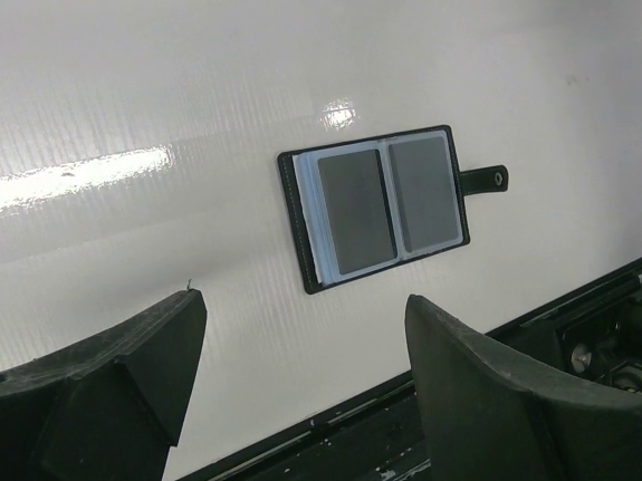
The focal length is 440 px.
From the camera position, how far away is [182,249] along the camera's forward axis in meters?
0.284

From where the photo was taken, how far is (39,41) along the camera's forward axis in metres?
0.250

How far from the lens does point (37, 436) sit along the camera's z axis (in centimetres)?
6.1

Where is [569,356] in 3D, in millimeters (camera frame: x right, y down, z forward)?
(251, 117, 436)

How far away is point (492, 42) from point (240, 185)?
0.264m

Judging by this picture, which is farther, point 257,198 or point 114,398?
point 257,198

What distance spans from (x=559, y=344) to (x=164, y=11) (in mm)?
444

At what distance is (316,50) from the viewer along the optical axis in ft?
1.051

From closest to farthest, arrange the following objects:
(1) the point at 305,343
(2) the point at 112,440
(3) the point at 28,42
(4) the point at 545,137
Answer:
(2) the point at 112,440 → (3) the point at 28,42 → (1) the point at 305,343 → (4) the point at 545,137

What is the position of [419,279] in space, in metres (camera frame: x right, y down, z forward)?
(0.081, 0.032, 0.361)

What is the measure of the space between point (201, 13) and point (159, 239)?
0.150 m

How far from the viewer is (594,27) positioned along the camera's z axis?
0.443 m

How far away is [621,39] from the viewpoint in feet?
1.513

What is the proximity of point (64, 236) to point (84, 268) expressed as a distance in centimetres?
2.2

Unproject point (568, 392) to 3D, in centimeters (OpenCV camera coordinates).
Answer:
(3.8, 2.3, 6.6)

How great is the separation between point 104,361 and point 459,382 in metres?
0.072

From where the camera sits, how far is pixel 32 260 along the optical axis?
250 mm

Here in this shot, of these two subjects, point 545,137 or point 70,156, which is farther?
point 545,137

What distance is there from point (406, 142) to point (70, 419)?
31.2 cm

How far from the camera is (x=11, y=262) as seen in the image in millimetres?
245

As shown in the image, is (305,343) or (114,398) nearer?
(114,398)

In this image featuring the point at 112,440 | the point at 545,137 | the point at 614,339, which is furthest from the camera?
the point at 614,339

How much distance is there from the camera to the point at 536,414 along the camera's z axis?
58mm
